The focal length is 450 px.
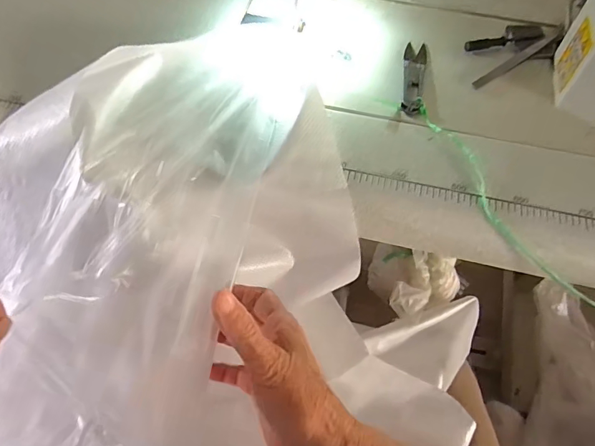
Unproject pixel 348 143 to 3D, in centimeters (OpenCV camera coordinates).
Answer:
(4.4, -6.8, 38.8)

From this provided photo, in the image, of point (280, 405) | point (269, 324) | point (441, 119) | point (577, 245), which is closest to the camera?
point (280, 405)

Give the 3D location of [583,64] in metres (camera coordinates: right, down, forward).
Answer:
(0.242, -0.134, 0.382)

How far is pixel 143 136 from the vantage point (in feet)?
1.221

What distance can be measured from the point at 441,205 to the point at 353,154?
8.4cm

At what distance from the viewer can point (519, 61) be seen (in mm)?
441

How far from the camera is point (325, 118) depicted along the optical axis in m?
0.383

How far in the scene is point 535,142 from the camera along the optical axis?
396 mm

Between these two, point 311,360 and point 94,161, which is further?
point 94,161

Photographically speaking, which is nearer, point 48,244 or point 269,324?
point 269,324

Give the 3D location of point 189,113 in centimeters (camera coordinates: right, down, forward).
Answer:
(-9.3, -9.5, 39.1)

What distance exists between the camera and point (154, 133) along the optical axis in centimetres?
37.5

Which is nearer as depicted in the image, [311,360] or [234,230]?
[311,360]

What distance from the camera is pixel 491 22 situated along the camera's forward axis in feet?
1.561

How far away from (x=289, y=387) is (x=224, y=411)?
0.100 m

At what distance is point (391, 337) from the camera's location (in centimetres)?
51.1

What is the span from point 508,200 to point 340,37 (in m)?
0.234

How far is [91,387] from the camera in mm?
325

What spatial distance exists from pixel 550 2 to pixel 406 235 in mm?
332

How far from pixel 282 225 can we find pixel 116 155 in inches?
5.68

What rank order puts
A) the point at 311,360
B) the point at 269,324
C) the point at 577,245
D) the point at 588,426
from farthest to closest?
the point at 588,426, the point at 577,245, the point at 269,324, the point at 311,360

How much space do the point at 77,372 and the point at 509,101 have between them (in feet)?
1.395

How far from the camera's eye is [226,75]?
1.389 feet
